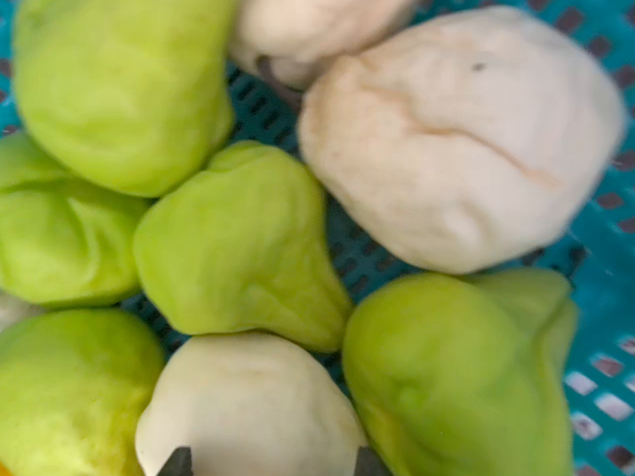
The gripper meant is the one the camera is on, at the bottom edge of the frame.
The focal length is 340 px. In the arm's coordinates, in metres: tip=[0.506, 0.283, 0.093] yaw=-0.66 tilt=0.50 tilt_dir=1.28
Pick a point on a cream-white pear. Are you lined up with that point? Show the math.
Cream-white pear: at (246, 418)
Spot straight below the gripper: (274, 465)
Gap right in the image: about -0.007 m
Gap up in the image: about 0.014 m
Image right, in the arm's axes = (cos(yaw), sin(yaw)) = (cos(-0.66), sin(-0.66)) = (0.790, -0.613)
Image up, in the arm's axes = (-sin(yaw), cos(yaw)) = (0.613, 0.790)
Move = gap right * image right + gap up * image up = -0.007 * (0.790, -0.613) + 0.014 * (0.613, 0.790) = (0.003, 0.015) m
Goal = tip + move = (0.506, 0.283) + (0.003, 0.015) = (0.509, 0.298) m
Distance to move = sqrt(0.003^2 + 0.015^2) = 0.015 m
Lined up (within 0.02 m)? 0.015 < 0.02, so yes
